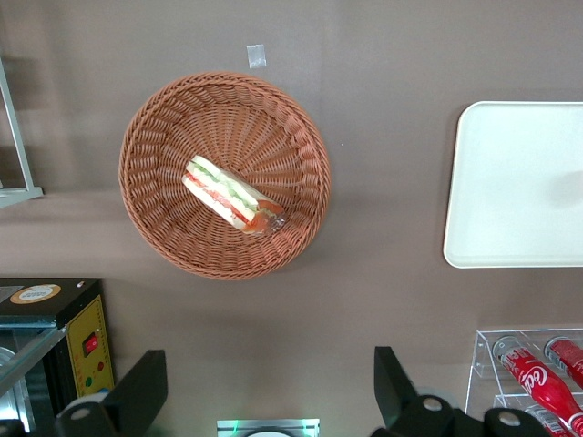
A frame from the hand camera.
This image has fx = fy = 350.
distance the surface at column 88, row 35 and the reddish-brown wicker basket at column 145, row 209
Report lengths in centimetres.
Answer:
25.5 centimetres.
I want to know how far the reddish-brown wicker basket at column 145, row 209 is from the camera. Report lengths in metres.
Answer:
0.518 metres.
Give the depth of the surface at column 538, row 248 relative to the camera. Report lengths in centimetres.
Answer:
58.9 centimetres.
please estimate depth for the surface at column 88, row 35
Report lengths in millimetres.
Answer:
491 millimetres.
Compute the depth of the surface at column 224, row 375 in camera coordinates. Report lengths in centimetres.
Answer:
64.6 centimetres.
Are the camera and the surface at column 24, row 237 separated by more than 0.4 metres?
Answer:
Yes.
